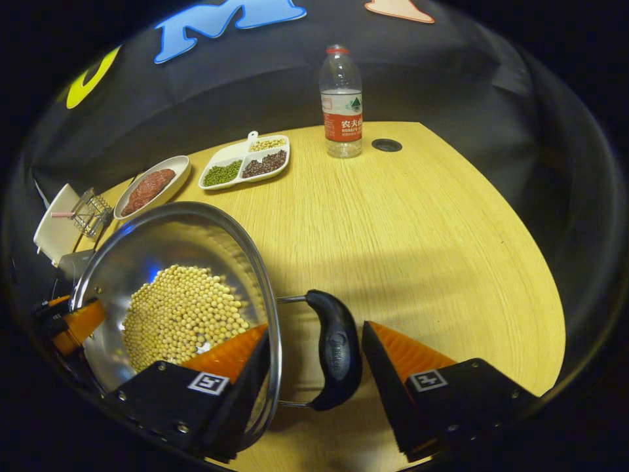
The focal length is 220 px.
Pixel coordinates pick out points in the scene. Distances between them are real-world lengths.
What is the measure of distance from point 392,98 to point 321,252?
17.78 inches

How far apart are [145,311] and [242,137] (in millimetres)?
467

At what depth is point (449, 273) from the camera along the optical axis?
168mm

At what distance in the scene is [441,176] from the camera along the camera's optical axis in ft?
0.869

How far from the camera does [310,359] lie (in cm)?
13.9

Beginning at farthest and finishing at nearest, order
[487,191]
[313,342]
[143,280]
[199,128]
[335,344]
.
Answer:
[199,128] → [487,191] → [143,280] → [313,342] → [335,344]

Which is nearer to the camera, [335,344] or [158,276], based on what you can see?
[335,344]

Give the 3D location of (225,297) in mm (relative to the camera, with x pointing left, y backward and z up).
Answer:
(83, -176, -64)

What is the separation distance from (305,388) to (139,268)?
0.241 metres

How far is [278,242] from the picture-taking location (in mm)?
222

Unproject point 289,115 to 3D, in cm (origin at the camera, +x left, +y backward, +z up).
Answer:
(5.6, -40.7, 31.5)

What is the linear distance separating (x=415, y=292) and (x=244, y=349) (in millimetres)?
145

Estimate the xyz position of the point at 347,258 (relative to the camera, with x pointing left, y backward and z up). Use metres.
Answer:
(-0.031, -0.196, -0.024)

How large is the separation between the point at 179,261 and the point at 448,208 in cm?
32.9

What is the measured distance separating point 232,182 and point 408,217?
246 millimetres

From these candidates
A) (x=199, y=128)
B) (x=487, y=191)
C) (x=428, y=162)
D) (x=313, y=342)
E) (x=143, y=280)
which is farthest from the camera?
(x=199, y=128)

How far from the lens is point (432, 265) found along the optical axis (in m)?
0.176

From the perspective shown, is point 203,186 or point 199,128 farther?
point 199,128

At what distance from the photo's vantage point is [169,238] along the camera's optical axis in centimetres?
19.4

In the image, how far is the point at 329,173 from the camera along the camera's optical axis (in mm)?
295

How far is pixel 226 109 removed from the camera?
1.210 ft

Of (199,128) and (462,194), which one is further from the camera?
(199,128)

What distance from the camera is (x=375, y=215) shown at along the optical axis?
0.750 ft
